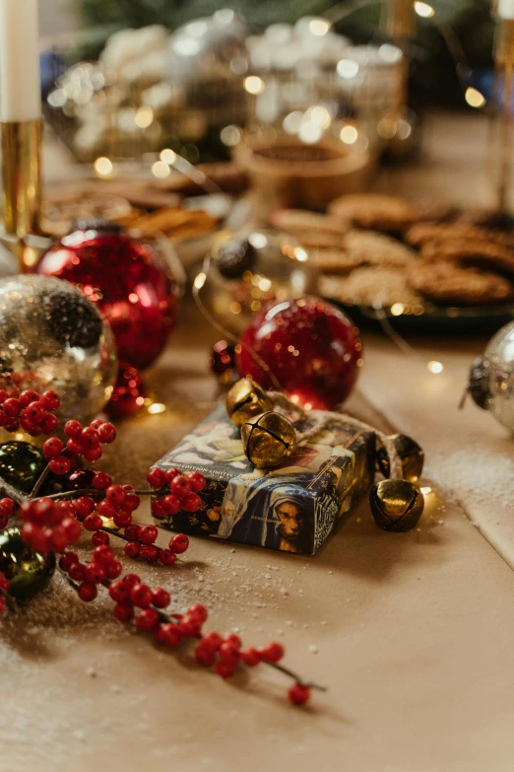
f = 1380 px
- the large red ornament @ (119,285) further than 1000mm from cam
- no
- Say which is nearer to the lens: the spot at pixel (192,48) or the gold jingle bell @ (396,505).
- the gold jingle bell @ (396,505)
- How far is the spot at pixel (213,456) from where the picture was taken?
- around 636mm
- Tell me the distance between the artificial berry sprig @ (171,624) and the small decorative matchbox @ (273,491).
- around 80mm
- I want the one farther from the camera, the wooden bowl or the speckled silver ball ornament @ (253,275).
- the wooden bowl
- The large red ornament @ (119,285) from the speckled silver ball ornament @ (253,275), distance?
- around 95mm
